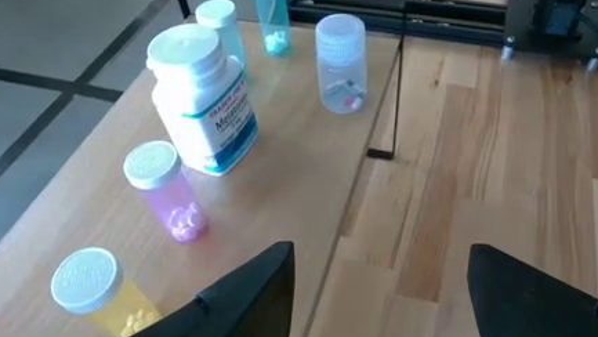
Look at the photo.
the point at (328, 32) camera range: 0.283 m
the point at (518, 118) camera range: 0.488 m
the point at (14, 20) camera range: 2.389 m
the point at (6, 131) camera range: 1.865 m
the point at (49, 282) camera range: 0.262 m
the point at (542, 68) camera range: 0.536 m
